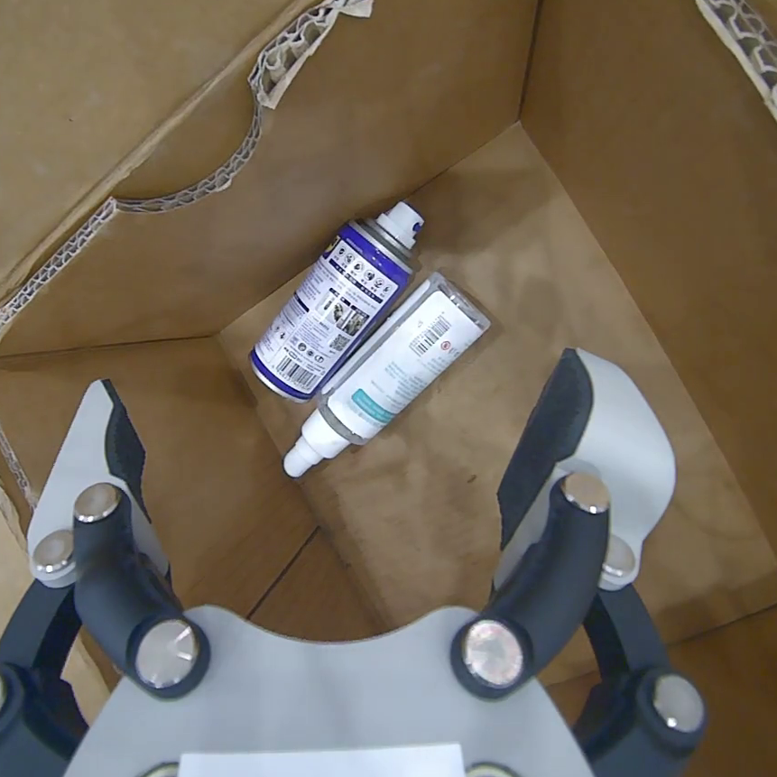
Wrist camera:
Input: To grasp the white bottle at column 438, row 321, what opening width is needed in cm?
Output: Approx. 3.7 centimeters
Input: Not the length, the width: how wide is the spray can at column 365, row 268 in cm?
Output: Approx. 4.2 centimeters
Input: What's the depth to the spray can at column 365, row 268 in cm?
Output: Approx. 21.3 centimeters
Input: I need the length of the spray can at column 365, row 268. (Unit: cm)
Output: Approx. 11.8 centimeters
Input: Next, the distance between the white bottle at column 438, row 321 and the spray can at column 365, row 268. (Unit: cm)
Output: Approx. 4.3 centimeters
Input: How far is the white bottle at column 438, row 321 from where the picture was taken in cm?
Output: Approx. 20.8 centimeters
